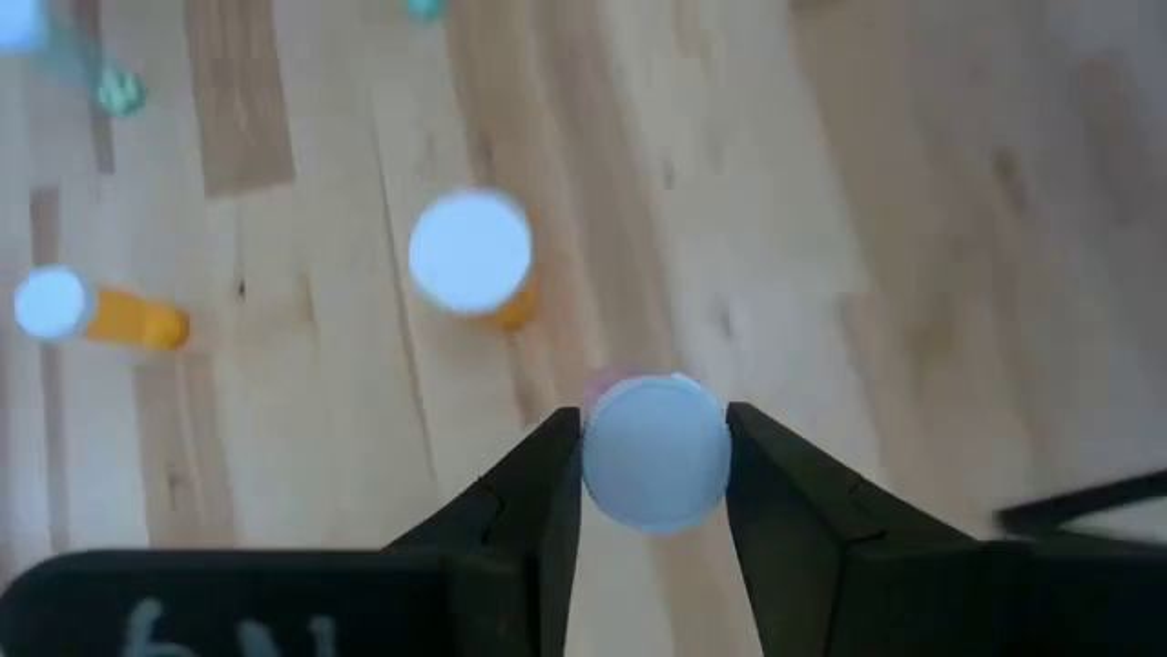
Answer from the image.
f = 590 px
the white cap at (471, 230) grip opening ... 4.5 cm
